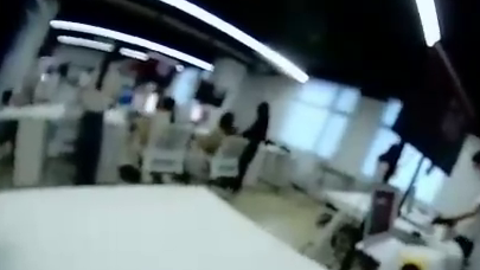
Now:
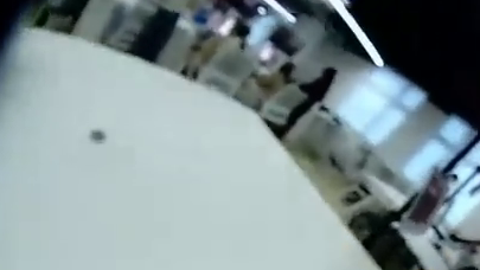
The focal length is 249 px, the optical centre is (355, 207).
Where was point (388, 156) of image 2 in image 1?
[344, 163]
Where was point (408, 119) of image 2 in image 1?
[350, 120]
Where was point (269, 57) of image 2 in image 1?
[200, 115]
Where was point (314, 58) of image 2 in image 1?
[243, 98]
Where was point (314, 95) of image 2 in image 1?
[257, 137]
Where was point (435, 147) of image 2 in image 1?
[385, 135]
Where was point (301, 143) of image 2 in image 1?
[260, 183]
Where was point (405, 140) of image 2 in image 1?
[355, 140]
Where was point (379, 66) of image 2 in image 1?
[306, 81]
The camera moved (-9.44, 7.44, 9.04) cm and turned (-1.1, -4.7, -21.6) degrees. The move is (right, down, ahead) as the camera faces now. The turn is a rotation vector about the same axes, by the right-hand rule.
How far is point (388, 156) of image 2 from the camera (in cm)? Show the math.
Match in image 1: (344, 163)
Lens distortion: small
Corrected for the turn = (344, 163) rotated by (1.1, 4.7, 21.6) degrees = (382, 161)
Shift in x = 382 - 388 = -6 px, too small to triangulate
Estimated depth ≈ 448.9 cm
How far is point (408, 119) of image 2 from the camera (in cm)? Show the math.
Match in image 1: (350, 120)
Lens distortion: too large to triangulate
Estimated depth ≈ 442.1 cm
